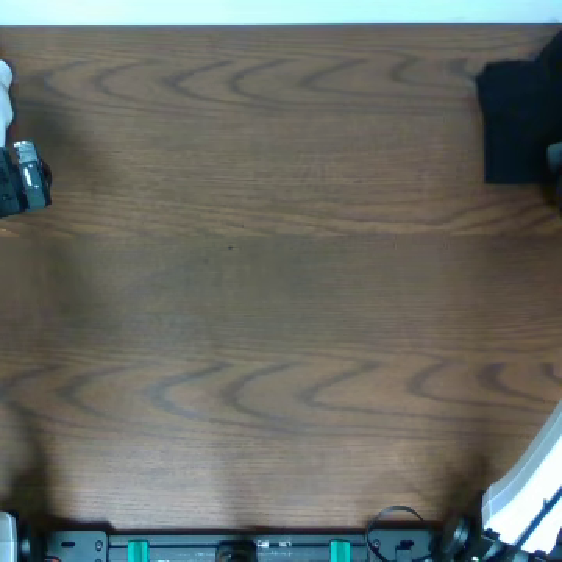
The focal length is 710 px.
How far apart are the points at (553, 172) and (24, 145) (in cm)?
65.8
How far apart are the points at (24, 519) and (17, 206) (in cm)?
31.7
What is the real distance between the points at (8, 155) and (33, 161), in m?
0.026
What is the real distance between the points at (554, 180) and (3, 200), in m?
0.683
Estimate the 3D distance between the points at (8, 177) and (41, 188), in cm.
3.4
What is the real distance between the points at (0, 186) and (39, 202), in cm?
4.1
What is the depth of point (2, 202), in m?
0.700
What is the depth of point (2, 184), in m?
0.696
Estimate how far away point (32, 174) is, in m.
0.709
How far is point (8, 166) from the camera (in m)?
0.693
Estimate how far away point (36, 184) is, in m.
0.710
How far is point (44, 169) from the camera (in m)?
0.765
